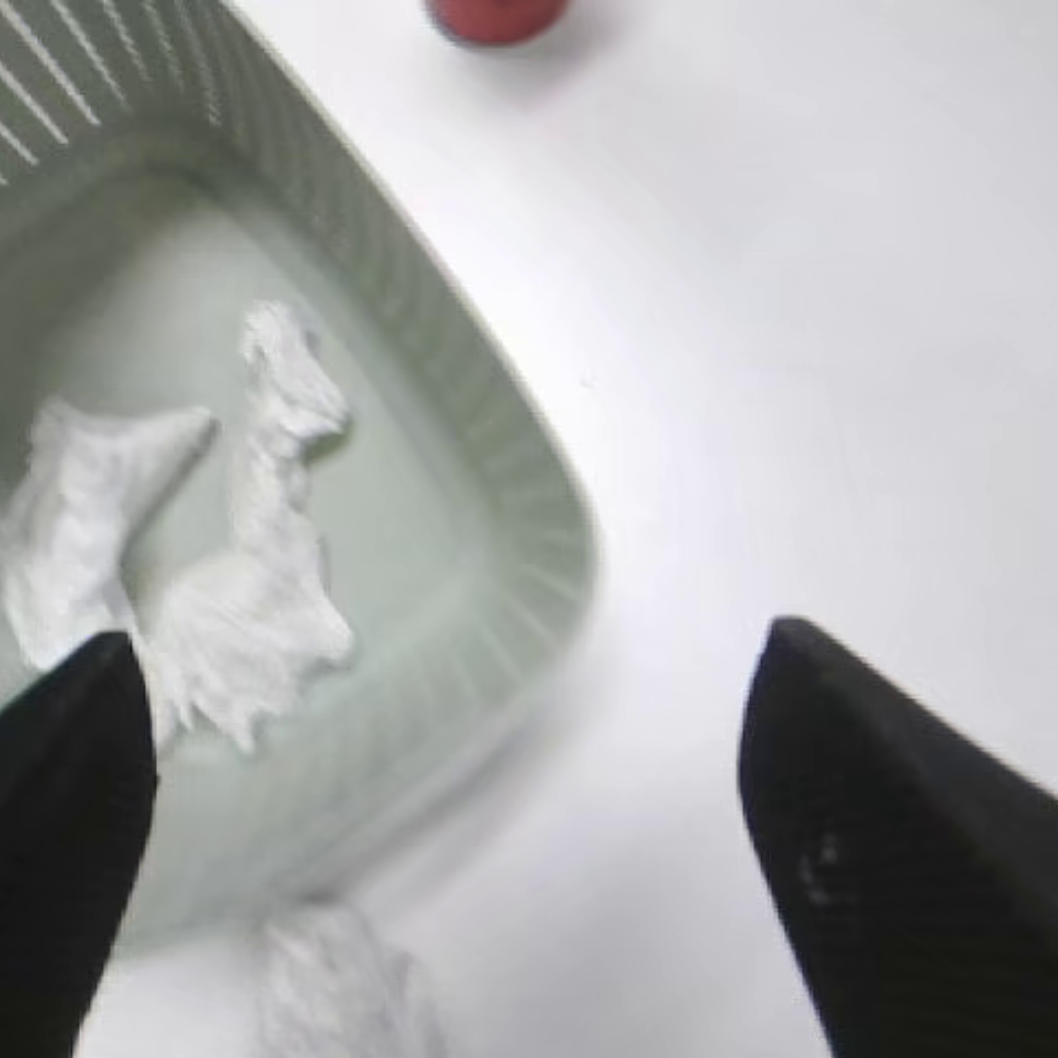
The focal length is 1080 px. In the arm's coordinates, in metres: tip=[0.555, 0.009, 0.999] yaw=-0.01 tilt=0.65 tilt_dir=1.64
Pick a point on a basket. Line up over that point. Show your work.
Basket: pixel (131, 177)
Going straight down, the gripper lands at: (484, 722)
Gap right in the picture ≈ -0.117 m
Gap up in the picture ≈ 0.183 m
Picture right, in the arm's axes = (cos(yaw), sin(yaw)) = (cos(-0.01), sin(-0.01)) = (1.000, -0.010)
Picture up, in the arm's axes = (-sin(yaw), cos(yaw)) = (0.010, 1.000)
Move = gap right × picture right + gap up × picture up = -0.117 × (1.000, -0.010) + 0.183 × (0.010, 1.000) = (-0.115, 0.184) m
Target = tip + move = (0.555, 0.009) + (-0.115, 0.184) = (0.440, 0.193) m
Distance to move = √((-0.115)² + 0.184²) = 0.217 m
Lined up before moving (within 0.02 m)? 0.217 ≥ 0.02, so no
